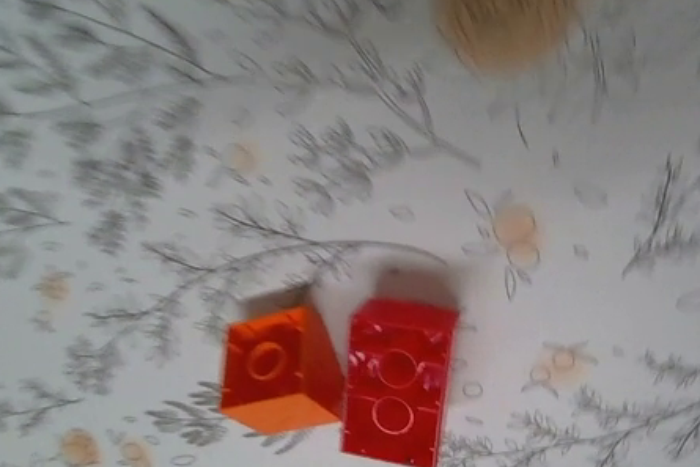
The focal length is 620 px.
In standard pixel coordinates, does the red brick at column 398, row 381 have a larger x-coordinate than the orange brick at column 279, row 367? Yes.
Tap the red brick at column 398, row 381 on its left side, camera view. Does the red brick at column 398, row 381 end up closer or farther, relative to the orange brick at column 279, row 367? Farther.
